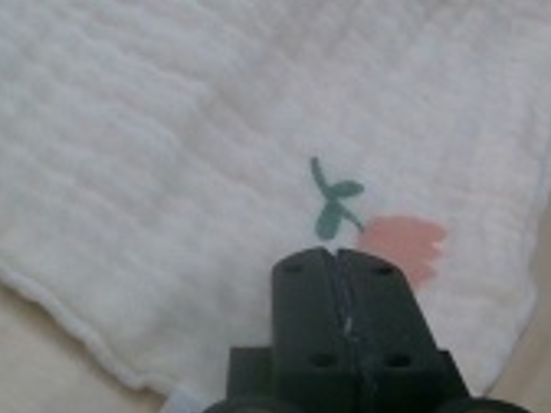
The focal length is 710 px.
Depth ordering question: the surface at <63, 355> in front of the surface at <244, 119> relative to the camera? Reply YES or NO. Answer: YES
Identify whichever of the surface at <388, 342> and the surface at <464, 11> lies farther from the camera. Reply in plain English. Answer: the surface at <464, 11>
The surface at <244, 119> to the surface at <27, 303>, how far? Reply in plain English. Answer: About 1.9 in.
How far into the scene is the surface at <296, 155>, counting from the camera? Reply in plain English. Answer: 5.0 in or so.
